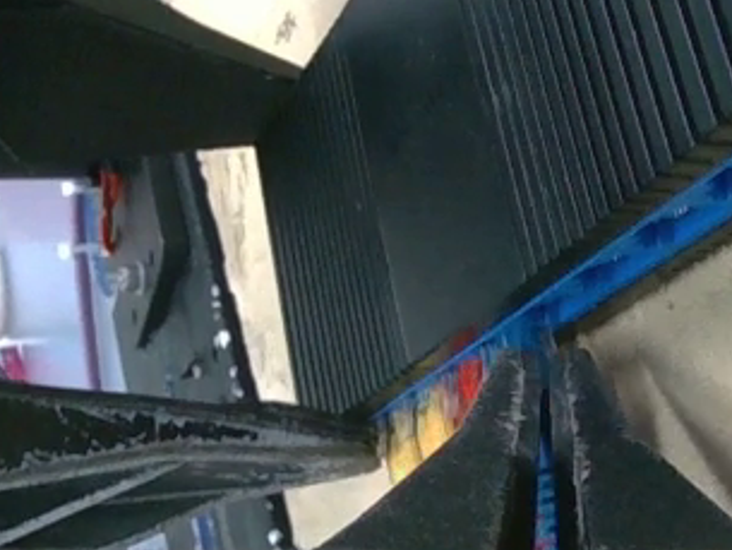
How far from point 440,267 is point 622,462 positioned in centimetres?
6.4

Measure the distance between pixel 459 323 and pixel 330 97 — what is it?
6.0 cm

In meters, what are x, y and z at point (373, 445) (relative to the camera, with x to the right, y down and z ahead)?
(0.002, 0.031, 0.194)

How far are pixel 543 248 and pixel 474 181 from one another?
0.063 ft

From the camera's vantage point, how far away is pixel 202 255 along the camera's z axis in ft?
1.239

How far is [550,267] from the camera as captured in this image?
132mm

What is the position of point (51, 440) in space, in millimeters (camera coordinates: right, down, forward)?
(-45, 24, 165)

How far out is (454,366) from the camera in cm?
16.8

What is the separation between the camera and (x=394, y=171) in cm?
16.8

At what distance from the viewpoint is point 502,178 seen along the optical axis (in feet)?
0.455

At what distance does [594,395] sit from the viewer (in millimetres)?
118

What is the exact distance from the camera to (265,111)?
0.723 feet

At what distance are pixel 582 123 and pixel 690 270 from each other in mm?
35

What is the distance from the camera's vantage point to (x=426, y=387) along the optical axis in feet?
0.581

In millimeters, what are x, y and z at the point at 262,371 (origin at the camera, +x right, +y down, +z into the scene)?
(-30, 29, 331)

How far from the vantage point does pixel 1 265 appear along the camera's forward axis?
35.19 inches

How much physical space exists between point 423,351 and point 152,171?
258mm
